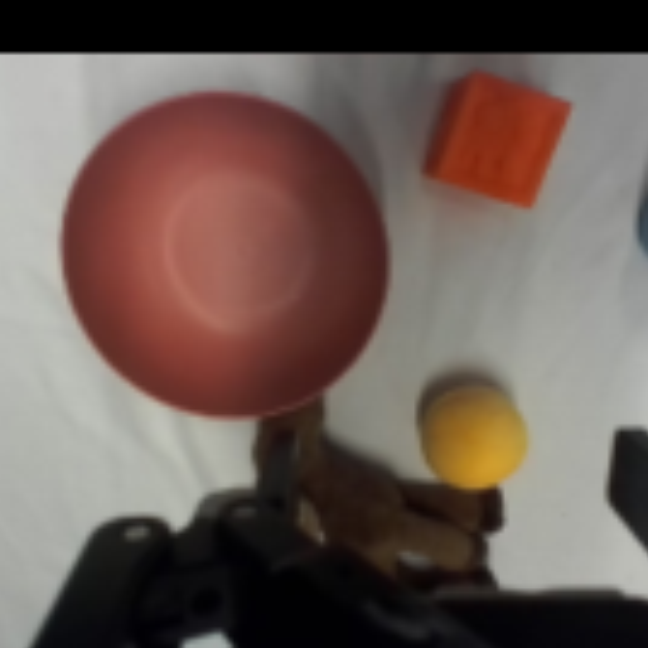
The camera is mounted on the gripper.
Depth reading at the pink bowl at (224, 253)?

Along the camera's viewing axis, the pink bowl at (224, 253) is 38.0 cm out.

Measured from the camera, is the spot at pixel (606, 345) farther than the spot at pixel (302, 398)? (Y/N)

Y.

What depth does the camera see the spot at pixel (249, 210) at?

From where the picture was taken, the spot at pixel (249, 210) is about 37.4 cm away.

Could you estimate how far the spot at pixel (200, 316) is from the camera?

From the lens, the spot at pixel (200, 316) is about 38.8 cm away.

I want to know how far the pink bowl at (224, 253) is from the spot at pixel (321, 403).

The straight-line distance between the pink bowl at (224, 253) and the spot at pixel (321, 403) is 11.4 cm.

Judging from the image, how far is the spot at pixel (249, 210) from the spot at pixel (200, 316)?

The distance separating the spot at pixel (249, 210) and the spot at pixel (200, 316) is roughly 7.6 cm.

